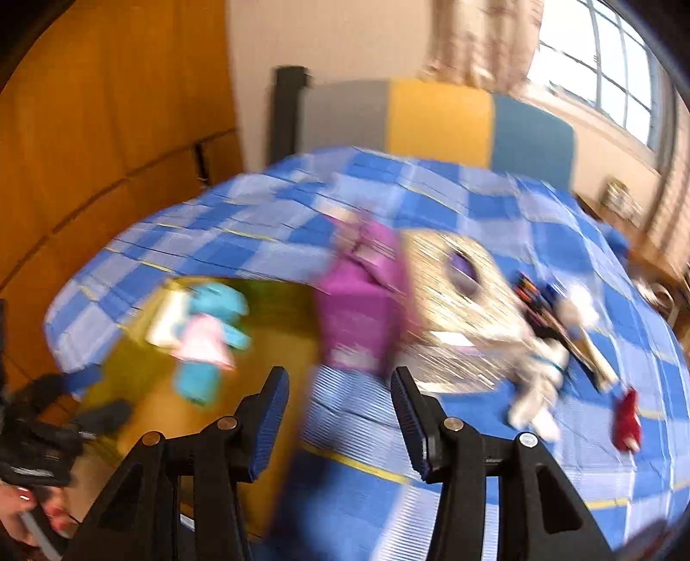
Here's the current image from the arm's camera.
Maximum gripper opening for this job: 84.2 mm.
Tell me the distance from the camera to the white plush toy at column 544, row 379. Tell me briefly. Its depth is about 8.7 inches.
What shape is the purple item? The purple item is box-shaped.
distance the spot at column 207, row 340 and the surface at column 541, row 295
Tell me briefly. They're about 20.4 inches apart.
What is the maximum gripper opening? The maximum gripper opening is 84.2 mm.
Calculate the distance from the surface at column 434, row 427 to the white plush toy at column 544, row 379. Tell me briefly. Estimated: 9.8 inches.
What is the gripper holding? The gripper's black jaws are open and don't appear to be holding anything.
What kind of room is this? It looks like a bedroom, with a large bed in view.
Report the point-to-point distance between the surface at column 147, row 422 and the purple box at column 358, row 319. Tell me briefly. Roughly 11.0 inches in a straight line.
